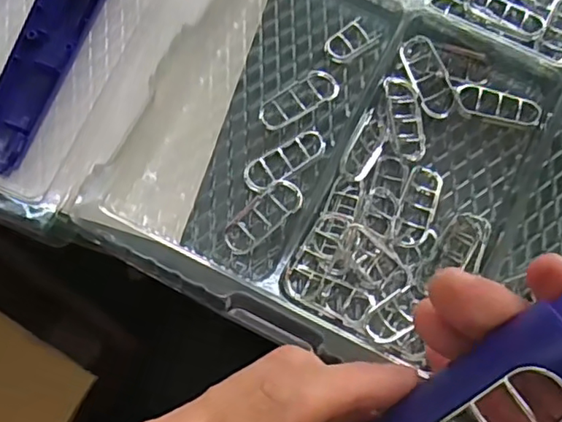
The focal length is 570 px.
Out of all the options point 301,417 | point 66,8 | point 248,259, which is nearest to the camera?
point 301,417

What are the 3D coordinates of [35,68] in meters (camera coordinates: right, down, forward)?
(-0.155, -0.089, 0.362)

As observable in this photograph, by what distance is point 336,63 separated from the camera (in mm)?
368

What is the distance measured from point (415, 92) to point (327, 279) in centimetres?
12.8

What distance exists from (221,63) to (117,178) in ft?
0.32

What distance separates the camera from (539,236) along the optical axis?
33.9 cm

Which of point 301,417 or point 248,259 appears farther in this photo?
point 248,259

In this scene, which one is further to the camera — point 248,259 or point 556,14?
point 556,14

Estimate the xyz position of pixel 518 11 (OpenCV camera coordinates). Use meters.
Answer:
(0.152, -0.128, 0.369)

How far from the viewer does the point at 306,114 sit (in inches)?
13.93

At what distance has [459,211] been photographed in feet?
1.12

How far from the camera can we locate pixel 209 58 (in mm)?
363

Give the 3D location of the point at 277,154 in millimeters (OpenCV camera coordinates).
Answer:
(-2, -34, 347)

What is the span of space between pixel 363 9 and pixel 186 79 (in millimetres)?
124

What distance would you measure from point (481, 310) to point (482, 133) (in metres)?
0.20

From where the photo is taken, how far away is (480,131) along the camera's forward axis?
357 millimetres

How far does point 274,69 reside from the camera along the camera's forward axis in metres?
0.37

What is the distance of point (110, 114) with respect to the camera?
1.150ft

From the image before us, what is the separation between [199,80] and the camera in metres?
0.36

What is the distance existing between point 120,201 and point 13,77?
10.6cm

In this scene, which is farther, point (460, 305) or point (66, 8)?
point (66, 8)

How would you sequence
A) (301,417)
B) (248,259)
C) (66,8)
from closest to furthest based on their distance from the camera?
(301,417), (248,259), (66,8)
